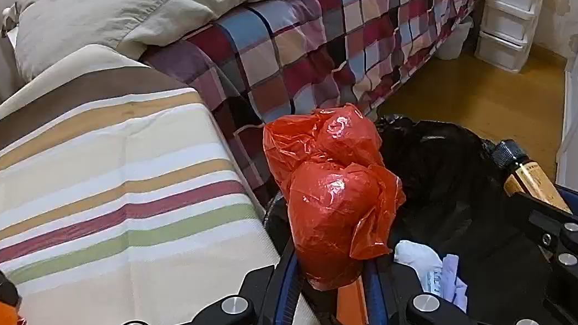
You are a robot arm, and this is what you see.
### From the camera's point of view, is the bottle @ [521, 173] or the striped cloth @ [102, 188] farther away?
A) the striped cloth
B) the bottle
A) the striped cloth

### Would you say the red plastic bag is wider than 84 millimeters?
A) Yes
B) No
B) No

### Give an estimate of the distance between the red plastic bag @ [341, 193] and the bottle @ [521, 173].
A) 59 millimeters
B) 33 millimeters
C) 107 millimeters
D) 192 millimeters
C) 107 millimeters

